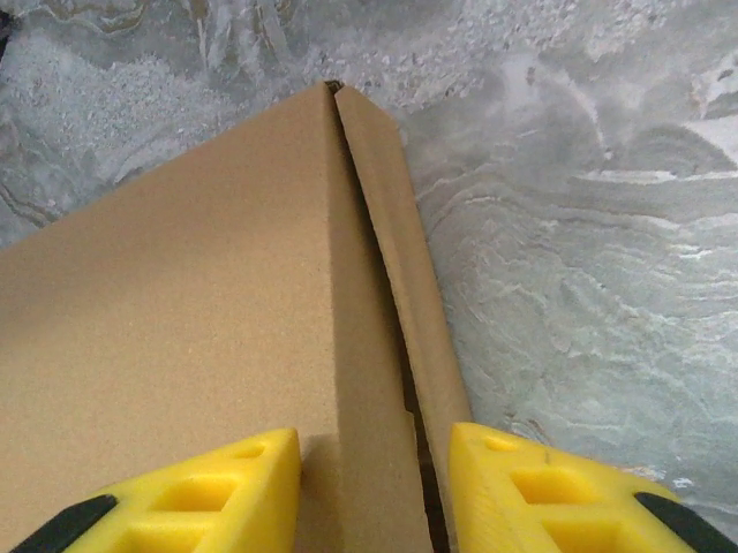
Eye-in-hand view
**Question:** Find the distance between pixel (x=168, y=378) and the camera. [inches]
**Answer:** 4.9

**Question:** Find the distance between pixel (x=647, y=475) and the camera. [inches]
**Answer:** 5.2

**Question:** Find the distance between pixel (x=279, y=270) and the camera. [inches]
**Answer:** 4.5

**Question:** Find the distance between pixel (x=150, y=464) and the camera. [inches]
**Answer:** 4.9

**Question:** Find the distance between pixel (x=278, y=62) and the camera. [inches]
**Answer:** 7.1

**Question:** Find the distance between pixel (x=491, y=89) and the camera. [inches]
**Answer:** 5.7

